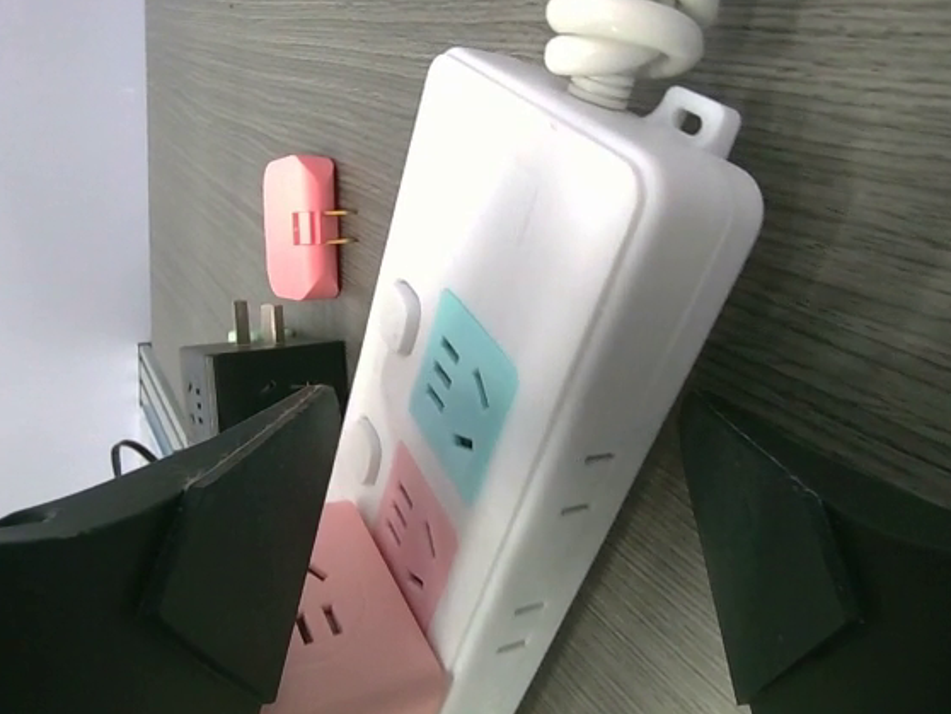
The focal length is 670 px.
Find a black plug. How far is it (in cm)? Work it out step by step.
Position in the image: (234, 380)
Edges: (183, 378), (344, 345)
Apparent size = √((344 - 183)² + (378 - 345)²) = 164 px
Physical size ≈ 7.1 cm
Depth = focal length · physical size / apparent size = 670 · 7.1 / 164 = 29.0 cm
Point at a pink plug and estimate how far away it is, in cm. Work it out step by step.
Position in the image: (302, 218)
Edges: (303, 155), (309, 298)
Apparent size = √((309 - 303)² + (298 - 155)²) = 143 px
Physical size ≈ 6.2 cm
Depth = focal length · physical size / apparent size = 670 · 6.2 / 143 = 29.0 cm
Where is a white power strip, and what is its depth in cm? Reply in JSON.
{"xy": [571, 239], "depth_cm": 10.5}
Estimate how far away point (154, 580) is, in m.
0.077
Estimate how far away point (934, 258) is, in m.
0.111
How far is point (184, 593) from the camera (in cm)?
8.3
